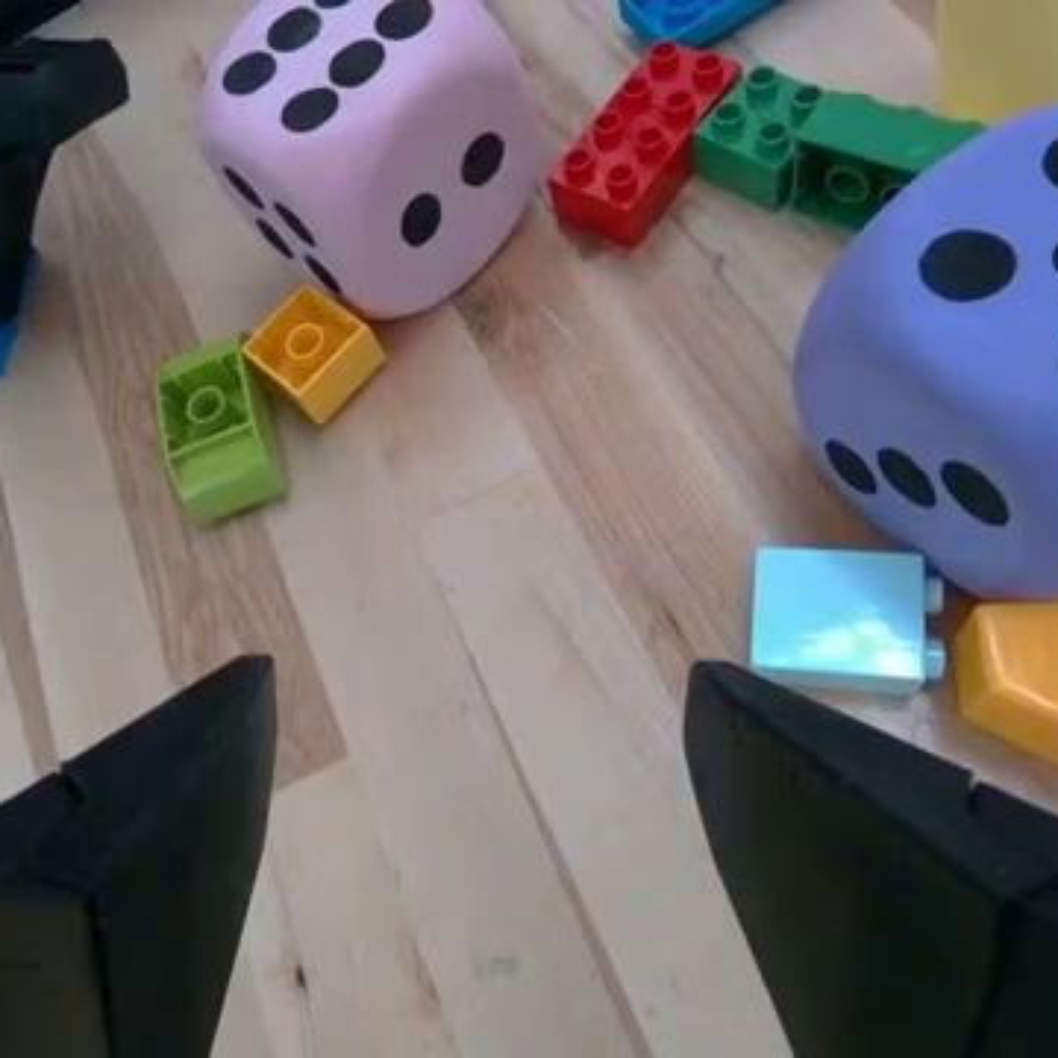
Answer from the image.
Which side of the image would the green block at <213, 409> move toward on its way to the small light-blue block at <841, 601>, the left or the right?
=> right
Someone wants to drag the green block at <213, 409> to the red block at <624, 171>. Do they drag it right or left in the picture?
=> right
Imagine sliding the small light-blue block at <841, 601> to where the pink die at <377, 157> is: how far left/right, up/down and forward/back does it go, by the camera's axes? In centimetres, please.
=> left 11.4, up 12.0 and forward 3.1
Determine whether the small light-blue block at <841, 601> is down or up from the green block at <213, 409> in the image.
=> down
